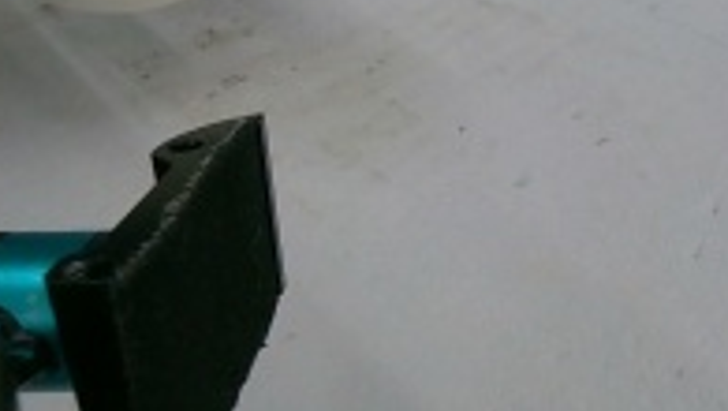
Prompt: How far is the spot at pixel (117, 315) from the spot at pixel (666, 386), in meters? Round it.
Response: 0.14 meters

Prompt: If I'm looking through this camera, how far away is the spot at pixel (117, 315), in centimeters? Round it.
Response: 7 centimeters

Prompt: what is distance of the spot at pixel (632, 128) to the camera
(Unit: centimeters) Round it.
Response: 25 centimeters

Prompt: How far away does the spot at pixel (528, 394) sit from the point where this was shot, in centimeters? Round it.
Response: 18 centimeters

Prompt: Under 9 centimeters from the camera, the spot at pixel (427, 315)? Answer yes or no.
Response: No

